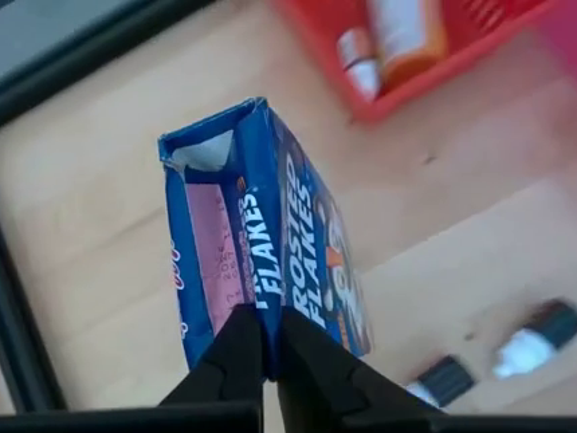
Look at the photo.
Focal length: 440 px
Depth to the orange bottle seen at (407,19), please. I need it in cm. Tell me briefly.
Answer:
Roughly 22.9 centimetres from the viewpoint.
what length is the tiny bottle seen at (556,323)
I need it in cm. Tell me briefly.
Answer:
Looks like 4.9 centimetres.
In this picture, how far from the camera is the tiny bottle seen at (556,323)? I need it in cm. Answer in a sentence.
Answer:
The camera is 21.0 centimetres from the tiny bottle seen at (556,323).
